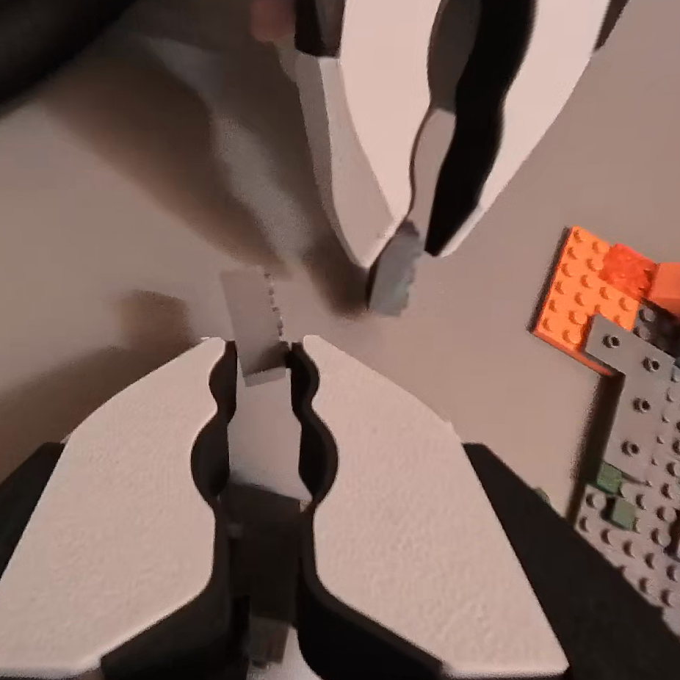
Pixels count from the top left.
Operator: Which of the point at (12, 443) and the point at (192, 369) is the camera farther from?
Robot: The point at (12, 443)
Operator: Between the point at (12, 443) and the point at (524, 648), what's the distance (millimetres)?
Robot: 131 millimeters
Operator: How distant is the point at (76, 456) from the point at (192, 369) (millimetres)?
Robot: 29 millimeters
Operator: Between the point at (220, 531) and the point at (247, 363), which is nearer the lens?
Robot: The point at (220, 531)
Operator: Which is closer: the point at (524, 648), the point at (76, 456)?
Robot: The point at (524, 648)
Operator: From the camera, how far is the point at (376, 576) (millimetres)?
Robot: 72 millimeters
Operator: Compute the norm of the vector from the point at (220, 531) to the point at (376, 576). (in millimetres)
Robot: 21 millimeters
